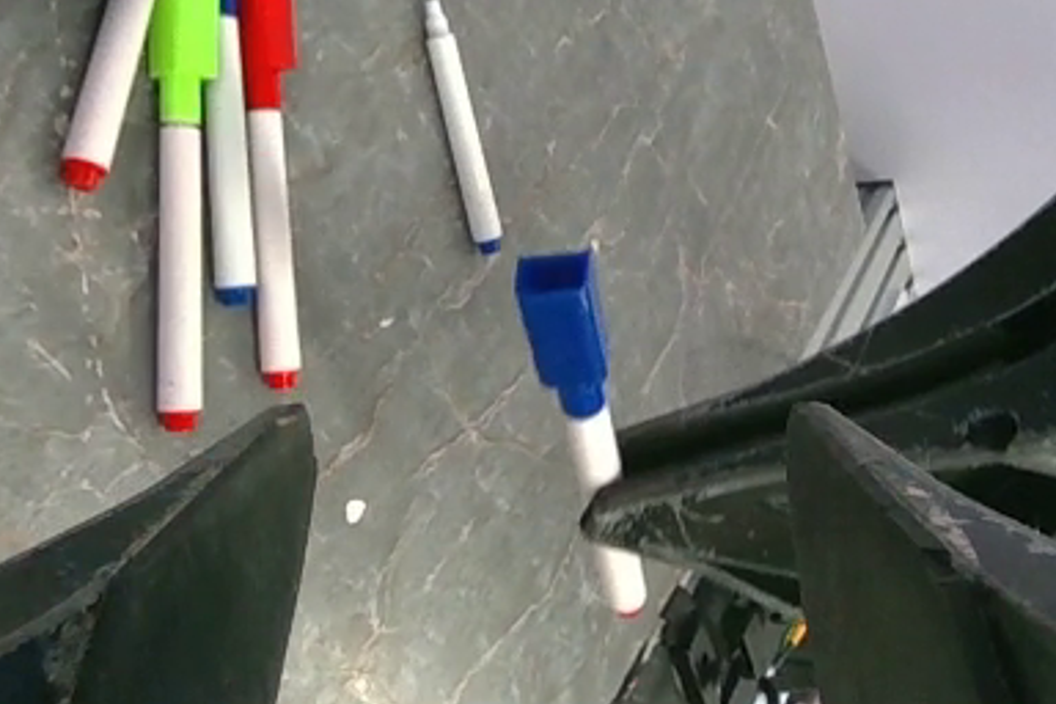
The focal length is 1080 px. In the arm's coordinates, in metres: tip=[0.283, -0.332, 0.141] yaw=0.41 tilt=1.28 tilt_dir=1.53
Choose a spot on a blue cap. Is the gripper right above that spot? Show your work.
Blue cap: pixel (554, 284)
Going straight down, the gripper lands at: (25, 432)
Error right in the picture: about 0.027 m
Error up in the picture: about 0.023 m
Picture right, in the arm's axes = (cos(yaw), sin(yaw)) = (cos(0.41), sin(0.41)) = (0.917, 0.399)
Picture up, in the arm's axes = (-sin(yaw), cos(yaw)) = (-0.399, 0.917)
Move = error right * picture right + error up * picture up = 0.027 * (0.917, 0.399) + 0.023 * (-0.399, 0.917) = (0.016, 0.032) m
Goal = tip + move = (0.283, -0.332) + (0.016, 0.032) = (0.299, -0.300) m
Distance to move = sqrt(0.016^2 + 0.032^2) = 0.036 m
Lined up (within 0.02 m)? 0.036 >= 0.02, so no
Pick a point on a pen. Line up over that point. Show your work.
Pen: pixel (444, 50)
Going straight down, the gripper lands at: (25, 432)
Error right in the picture: about 0.123 m
Error up in the picture: about 0.119 m
Picture right, in the arm's axes = (cos(yaw), sin(yaw)) = (cos(0.41), sin(0.41)) = (0.917, 0.399)
Picture up, in the arm's axes = (-sin(yaw), cos(yaw)) = (-0.399, 0.917)
Move = error right * picture right + error up * picture up = 0.123 * (0.917, 0.399) + 0.119 * (-0.399, 0.917) = (0.065, 0.158) m
Goal = tip + move = (0.283, -0.332) + (0.065, 0.158) = (0.348, -0.174) m
Distance to move = sqrt(0.065^2 + 0.158^2) = 0.171 m
Lined up already (within 0.02 m)? 0.171 >= 0.02, so no
